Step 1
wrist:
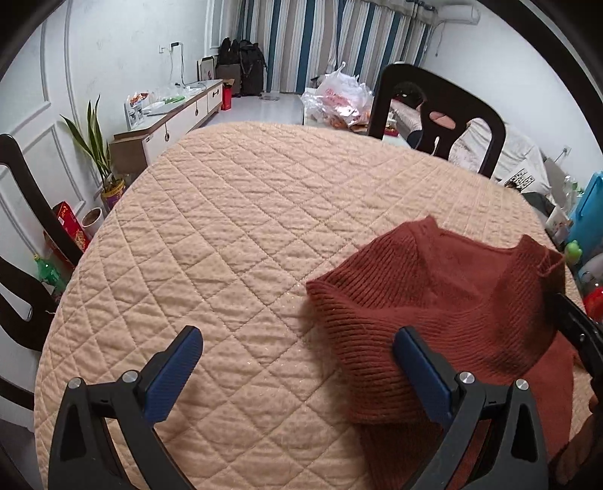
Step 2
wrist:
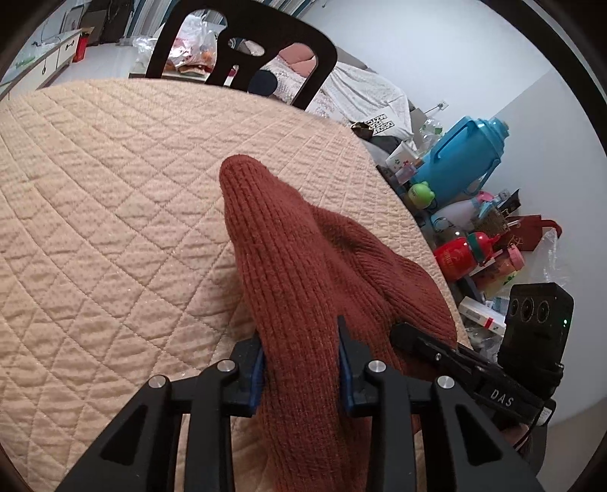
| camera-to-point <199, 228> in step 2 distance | 17.1 cm |
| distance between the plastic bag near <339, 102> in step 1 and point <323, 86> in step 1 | 16.2 cm |
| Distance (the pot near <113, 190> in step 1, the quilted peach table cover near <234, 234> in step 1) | 131.6 cm |
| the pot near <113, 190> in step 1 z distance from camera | 96.8 cm |
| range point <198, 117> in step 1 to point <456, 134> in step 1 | 204.1 cm |
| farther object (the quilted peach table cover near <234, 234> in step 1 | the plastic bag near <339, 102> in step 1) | the plastic bag |
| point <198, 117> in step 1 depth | 166.7 cm |
